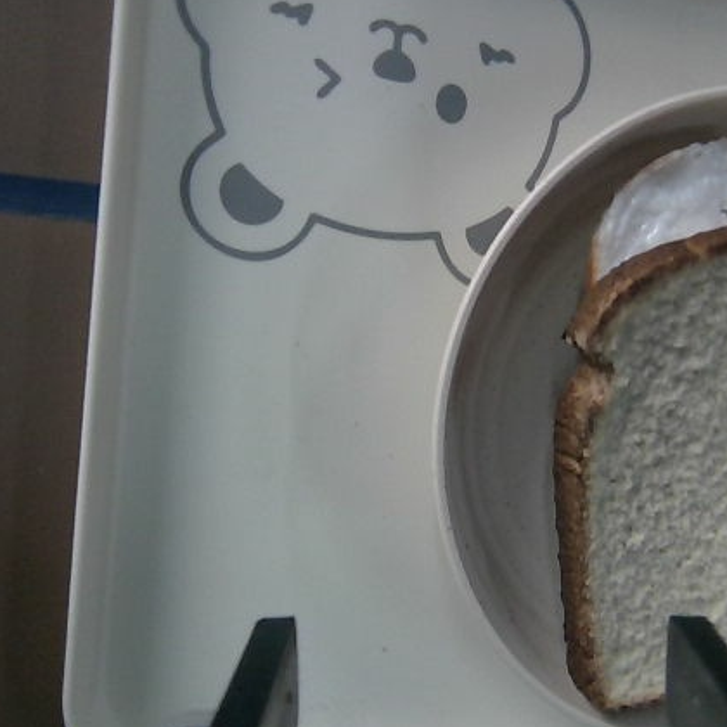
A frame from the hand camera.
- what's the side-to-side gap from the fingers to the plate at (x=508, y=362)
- 0.5 inches to the right
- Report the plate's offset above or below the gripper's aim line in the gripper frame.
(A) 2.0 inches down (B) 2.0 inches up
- (B) 2.0 inches up
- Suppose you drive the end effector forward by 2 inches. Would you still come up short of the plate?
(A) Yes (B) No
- (A) Yes
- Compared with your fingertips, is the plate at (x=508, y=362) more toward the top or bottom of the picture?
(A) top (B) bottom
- (A) top
